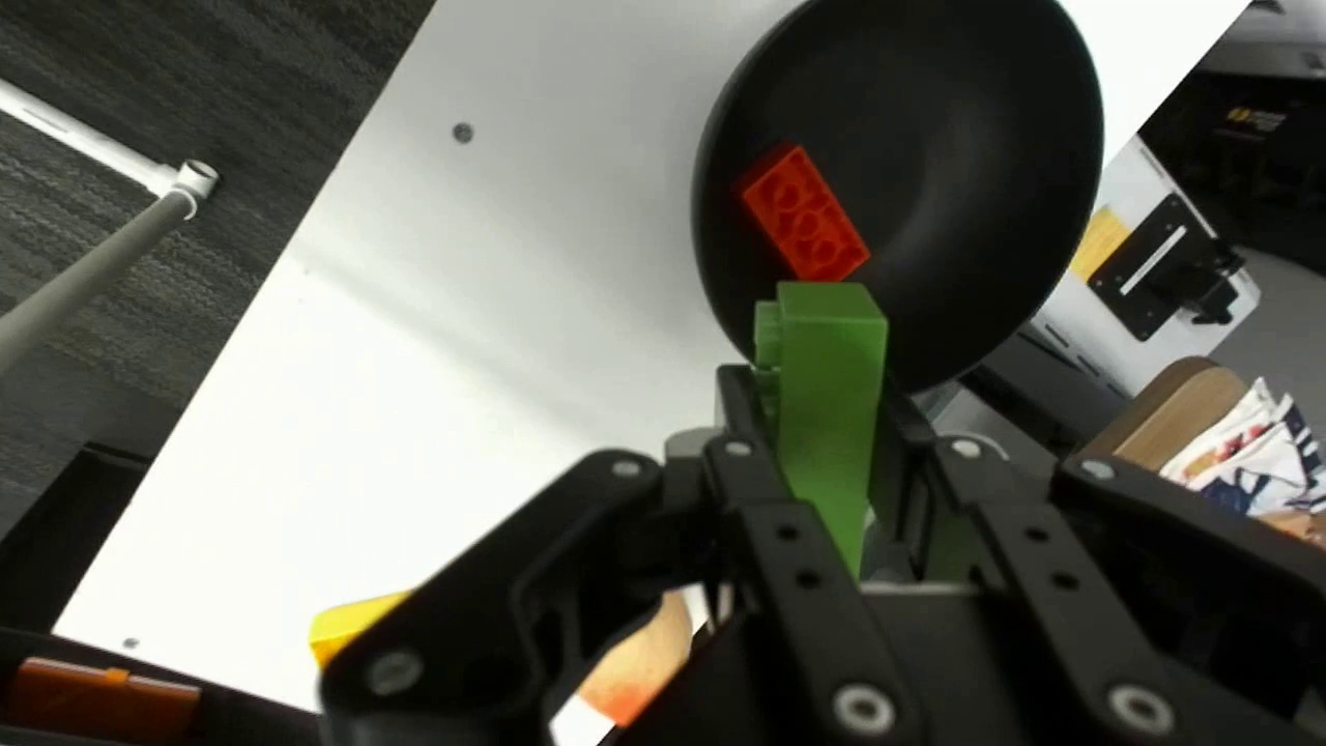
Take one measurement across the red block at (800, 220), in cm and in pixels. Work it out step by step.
Actual span: about 3.3 cm
Edges: (771, 240), (835, 198)
Span in the image = sqrt((835 - 771)^2 + (240 - 198)^2) = 77 px
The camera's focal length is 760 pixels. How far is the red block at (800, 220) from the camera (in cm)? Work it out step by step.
Depth = focal length * actual span / span in the image = 760 * 3.3 / 77 = 32.6 cm
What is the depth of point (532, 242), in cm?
33.6
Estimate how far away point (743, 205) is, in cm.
32.2
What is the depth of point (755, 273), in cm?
33.2
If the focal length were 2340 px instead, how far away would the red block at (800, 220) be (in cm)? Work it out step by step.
Depth = focal length * actual span / span in the image = 2340 * 3.3 / 77 = 100.3 cm
